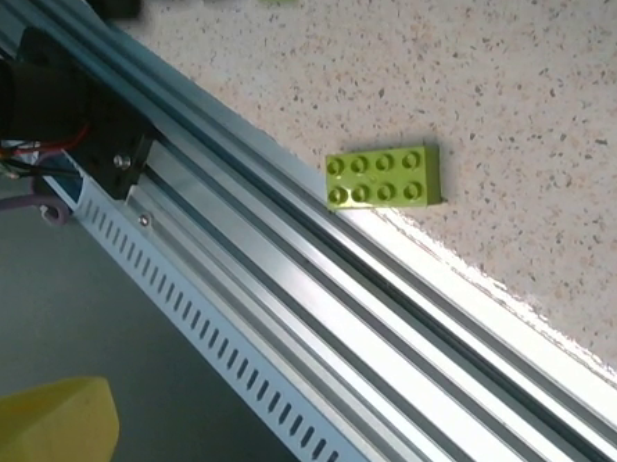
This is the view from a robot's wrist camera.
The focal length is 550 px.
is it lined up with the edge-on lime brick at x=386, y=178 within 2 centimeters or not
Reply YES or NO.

NO

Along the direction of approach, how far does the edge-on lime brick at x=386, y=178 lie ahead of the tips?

Around 20.4 centimeters to go.

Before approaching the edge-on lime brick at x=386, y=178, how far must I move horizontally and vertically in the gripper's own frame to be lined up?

It's 0.7 centimeters to the right and 4.8 centimeters down in the gripper's frame.

